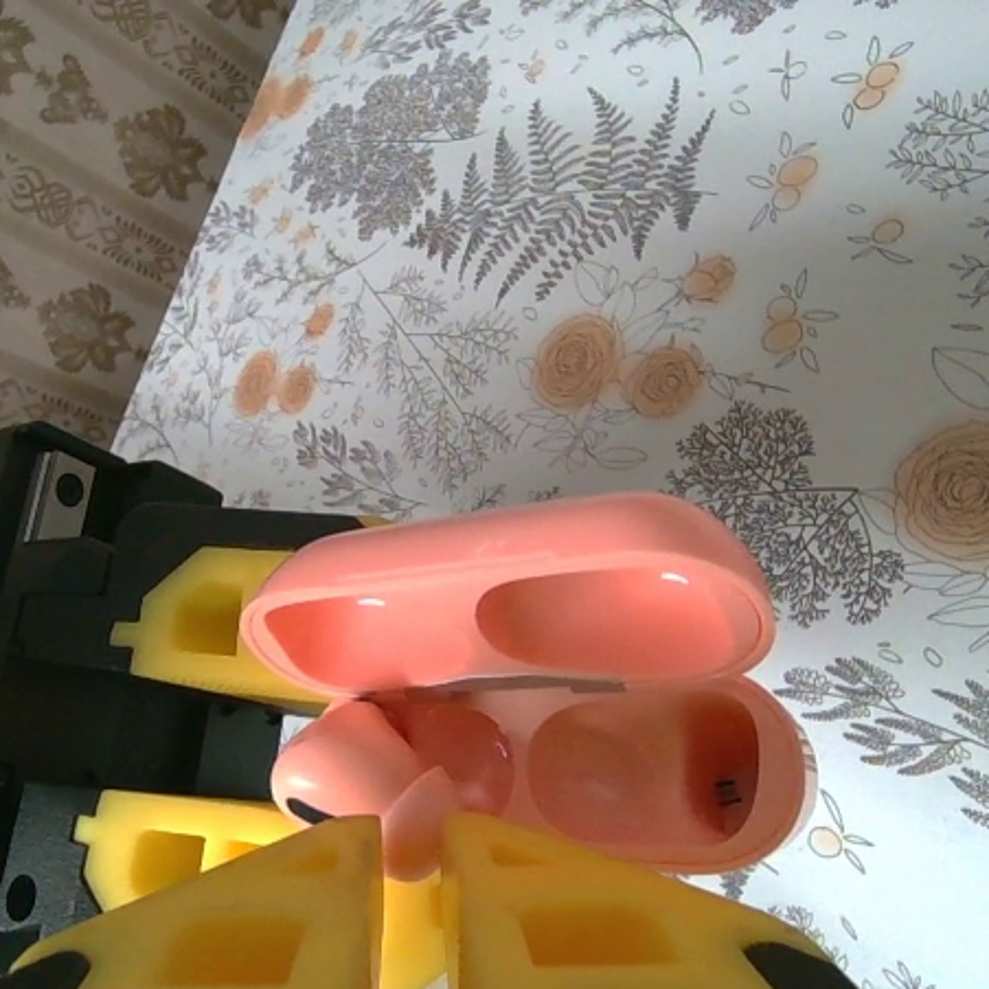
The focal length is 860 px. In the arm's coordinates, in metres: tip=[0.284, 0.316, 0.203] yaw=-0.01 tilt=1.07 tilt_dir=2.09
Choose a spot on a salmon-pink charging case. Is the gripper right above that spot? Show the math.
Salmon-pink charging case: at (533, 663)
Going straight down, the gripper lands at: (902, 874)
Offset right in the image ~ 0.015 m (measured parallel to the ground, though from here the point appears left of the landing spot)
Offset up in the image ~ 0.019 m
Image right, in the arm's axes = (cos(yaw), sin(yaw)) = (cos(-0.01), sin(-0.01)) = (1.000, -0.010)
Image up, in the arm's axes = (-sin(yaw), cos(yaw)) = (0.010, 1.000)
Move = offset right * image right + offset up * image up = 0.015 * (1.000, -0.010) + 0.019 * (0.010, 1.000) = (0.015, 0.019) m
New position = tip + move = (0.284, 0.316) + (0.015, 0.019) = (0.299, 0.335) m
Distance to move = sqrt(0.015**2 + 0.019**2) = 0.024 m
Lined up (within 0.02 m)? 0.024 >= 0.02, so no
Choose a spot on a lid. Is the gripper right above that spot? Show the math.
Lid: at (621, 586)
Going straight down, the gripper lands at: (902, 874)
Offset right in the image ~ 0.027 m (measured parallel to the ground, though from here the point appears left of the landing spot)
Offset up in the image ~ 0.025 m
Image right, in the arm's axes = (cos(yaw), sin(yaw)) = (cos(-0.01), sin(-0.01)) = (1.000, -0.010)
Image up, in the arm's axes = (-sin(yaw), cos(yaw)) = (0.010, 1.000)
Move = offset right * image right + offset up * image up = 0.027 * (1.000, -0.010) + 0.025 * (0.010, 1.000) = (0.027, 0.025) m
New position = tip + move = (0.284, 0.316) + (0.027, 0.025) = (0.311, 0.341) m
Distance to move = sqrt(0.027**2 + 0.025**2) = 0.037 m
Lined up (within 0.02 m)? 0.037 >= 0.02, so no
